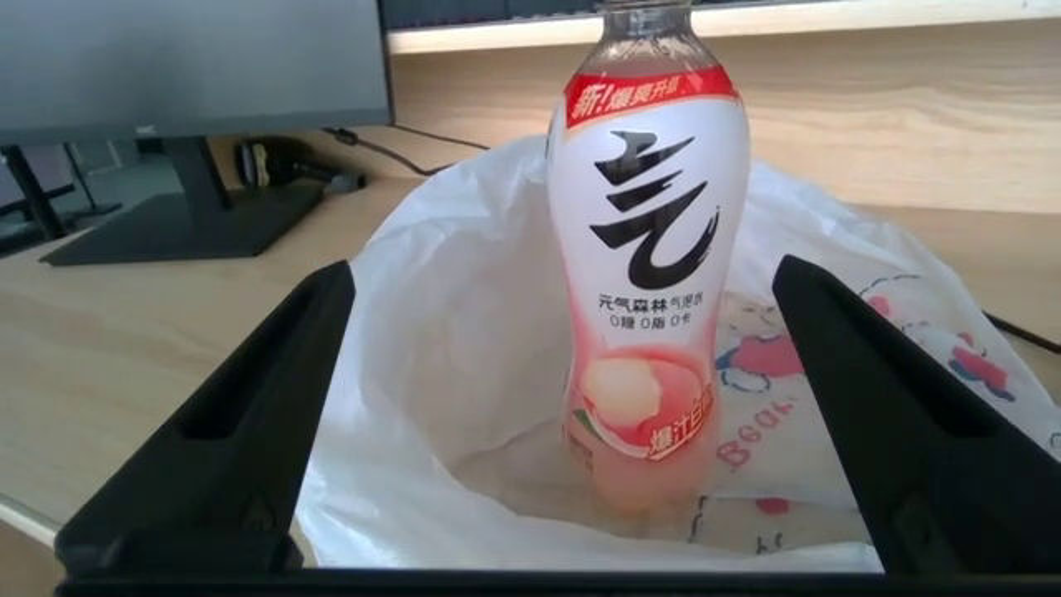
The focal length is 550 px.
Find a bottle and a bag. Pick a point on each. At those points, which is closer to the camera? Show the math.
Bottle: at (650, 146), depth ≈ 13.7 cm
Bag: at (443, 488), depth ≈ 16.1 cm
Comparison: 13.7 < 16.1
Answer: bottle
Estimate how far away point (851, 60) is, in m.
0.45
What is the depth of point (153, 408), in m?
0.33
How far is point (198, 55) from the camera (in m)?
0.52
